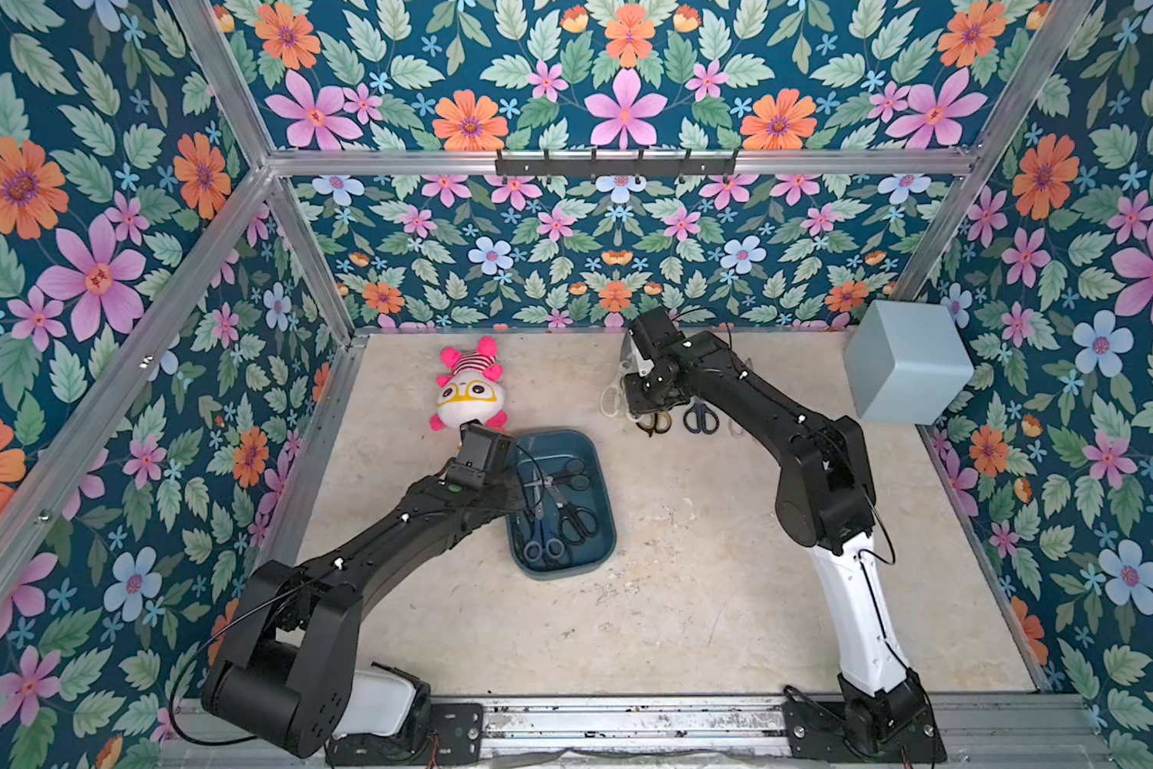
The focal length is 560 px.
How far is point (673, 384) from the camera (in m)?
0.764
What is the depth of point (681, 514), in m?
0.960
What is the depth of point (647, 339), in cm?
83.0
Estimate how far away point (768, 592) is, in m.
0.878
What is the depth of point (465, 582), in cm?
89.3
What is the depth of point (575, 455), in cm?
99.7
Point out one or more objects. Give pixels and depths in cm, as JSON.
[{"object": "grey cube box", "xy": [905, 362], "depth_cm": 96.7}]
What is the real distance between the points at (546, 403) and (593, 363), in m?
0.145
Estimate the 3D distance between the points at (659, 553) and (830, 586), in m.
0.317
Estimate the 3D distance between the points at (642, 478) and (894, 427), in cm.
50.1
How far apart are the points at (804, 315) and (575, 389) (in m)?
0.539
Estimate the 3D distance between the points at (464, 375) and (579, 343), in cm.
27.0
